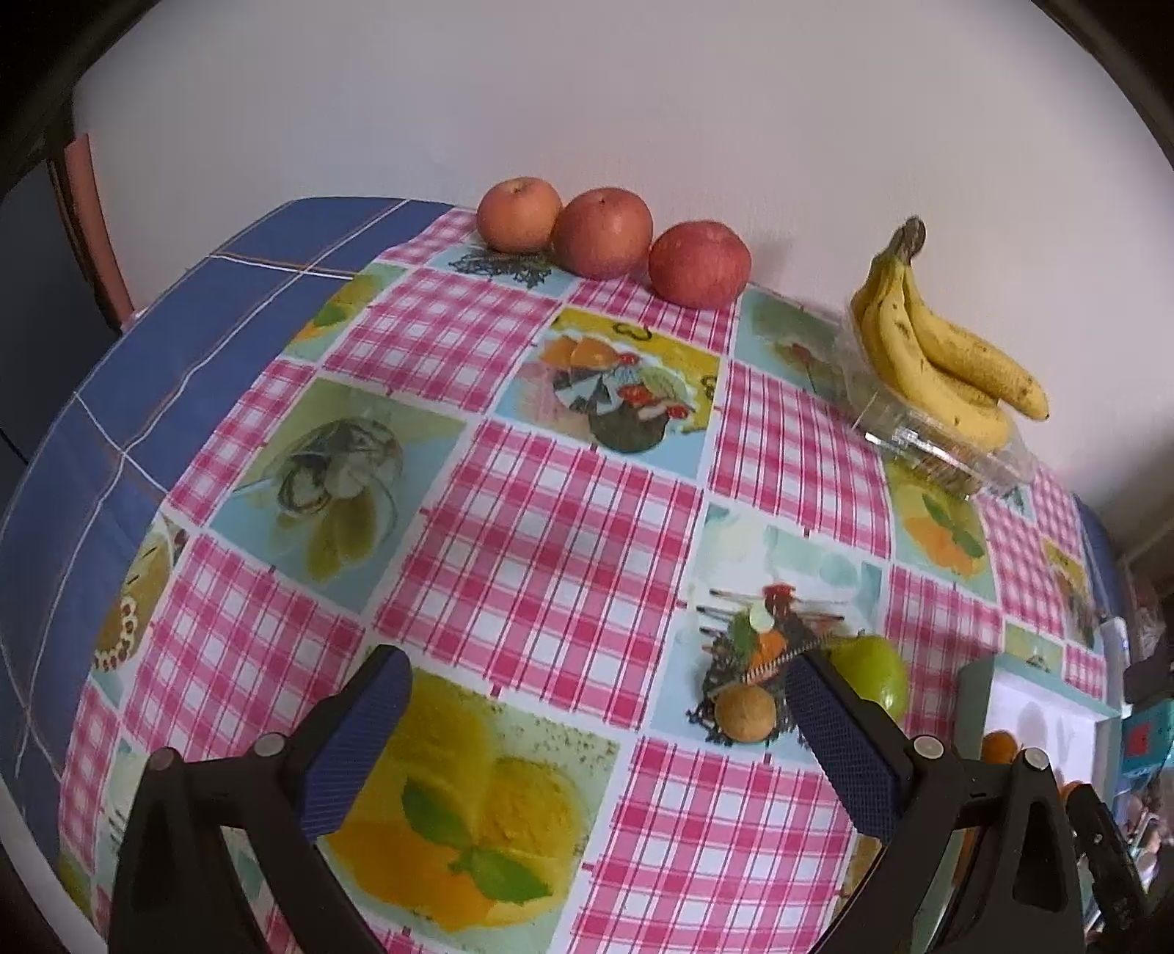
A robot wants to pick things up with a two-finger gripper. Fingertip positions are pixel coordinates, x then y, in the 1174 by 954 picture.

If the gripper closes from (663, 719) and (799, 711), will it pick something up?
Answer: Yes

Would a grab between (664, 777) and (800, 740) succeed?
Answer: No

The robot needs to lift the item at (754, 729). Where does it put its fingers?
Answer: [[728, 664], [743, 768]]

